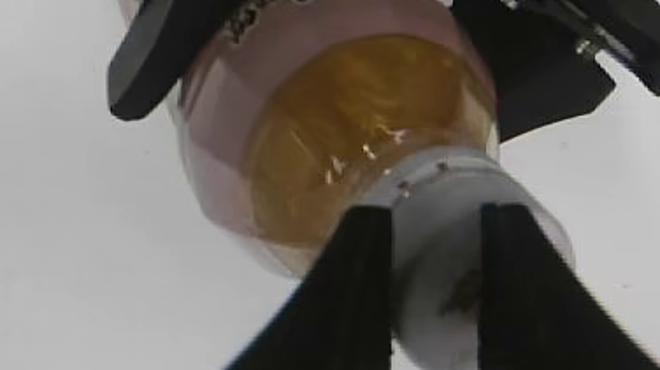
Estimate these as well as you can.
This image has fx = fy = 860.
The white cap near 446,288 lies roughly 0.9 centimeters from the fingertips.
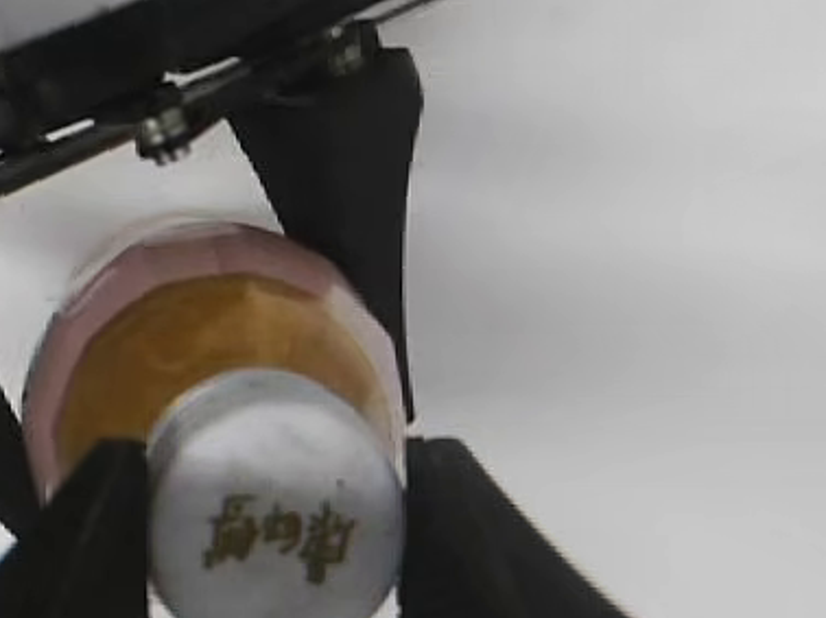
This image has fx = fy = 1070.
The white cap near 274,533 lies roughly 1.0 centimeters from the fingertips.
